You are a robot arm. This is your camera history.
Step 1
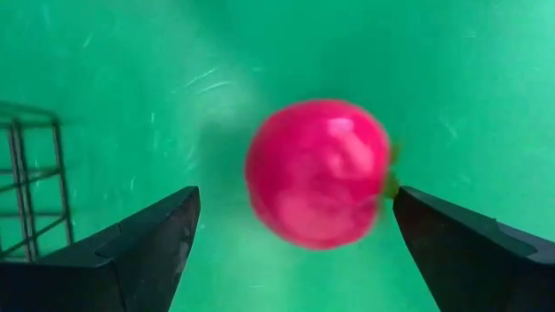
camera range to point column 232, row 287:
18.3 cm
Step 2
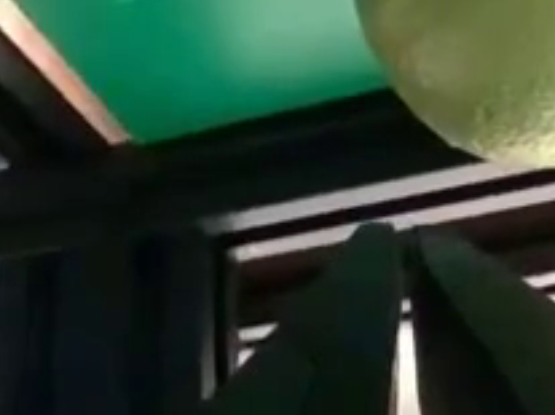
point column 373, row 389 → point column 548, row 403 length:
1.3 cm
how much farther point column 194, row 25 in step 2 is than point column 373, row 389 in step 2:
8.6 cm
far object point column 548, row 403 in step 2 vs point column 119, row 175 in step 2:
point column 119, row 175 in step 2
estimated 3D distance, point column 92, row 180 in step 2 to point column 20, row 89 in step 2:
2.4 cm
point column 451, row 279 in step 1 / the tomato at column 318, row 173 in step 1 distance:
5.5 cm
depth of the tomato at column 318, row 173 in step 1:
11.5 cm
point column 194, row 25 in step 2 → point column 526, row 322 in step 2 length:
9.4 cm
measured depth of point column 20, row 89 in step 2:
16.6 cm
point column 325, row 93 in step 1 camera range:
16.5 cm
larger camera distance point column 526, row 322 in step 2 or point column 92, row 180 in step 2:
point column 92, row 180 in step 2
